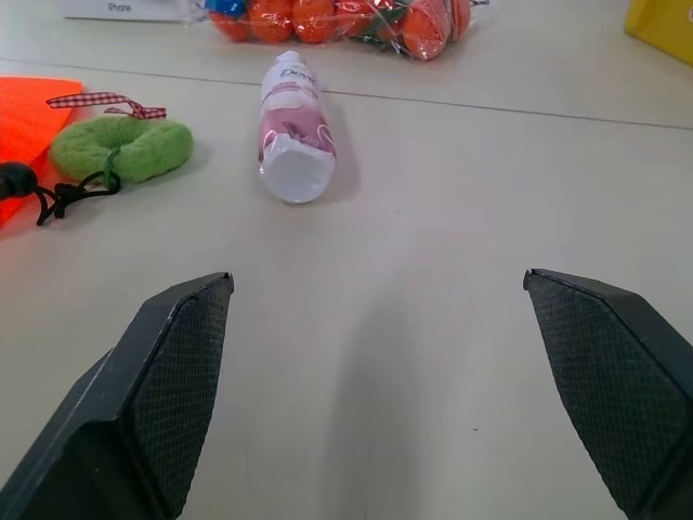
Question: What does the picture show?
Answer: Two dark gripper fingers reach over a pale tabletop with a pink and white bottle, a green plush item, orange fabric and a clear bag of mostly orange-red items.

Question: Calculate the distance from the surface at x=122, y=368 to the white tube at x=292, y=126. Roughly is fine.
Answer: 18 centimetres

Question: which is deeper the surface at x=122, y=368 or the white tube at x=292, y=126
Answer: the white tube at x=292, y=126

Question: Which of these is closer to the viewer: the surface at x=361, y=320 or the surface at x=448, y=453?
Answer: the surface at x=448, y=453

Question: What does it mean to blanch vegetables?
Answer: Boil briefly, then chill in ice water

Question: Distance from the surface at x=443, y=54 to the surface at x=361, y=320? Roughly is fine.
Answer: 31 centimetres

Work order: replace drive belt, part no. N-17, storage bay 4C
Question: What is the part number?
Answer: The part number is N-17.

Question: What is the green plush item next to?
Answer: It is next to the orange fabric and a black cord.

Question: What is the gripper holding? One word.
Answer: Nothing

